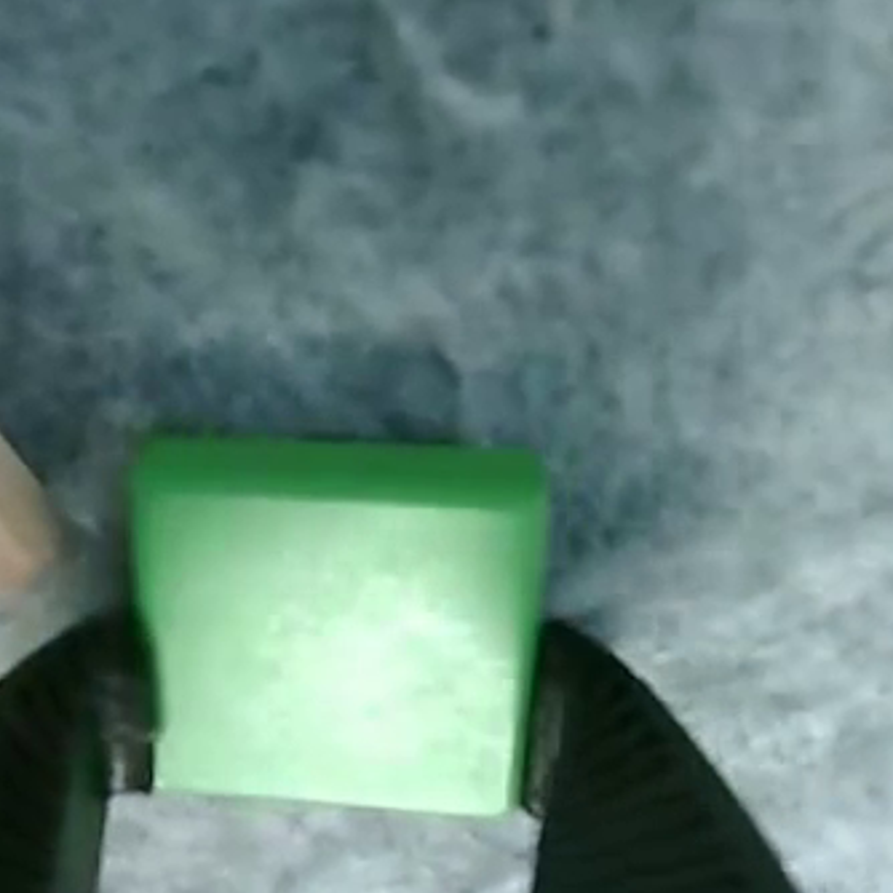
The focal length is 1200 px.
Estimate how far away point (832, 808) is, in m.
0.126
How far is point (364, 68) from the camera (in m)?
0.095
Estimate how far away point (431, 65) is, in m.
0.095
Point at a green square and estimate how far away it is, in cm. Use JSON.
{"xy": [335, 594], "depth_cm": 10.3}
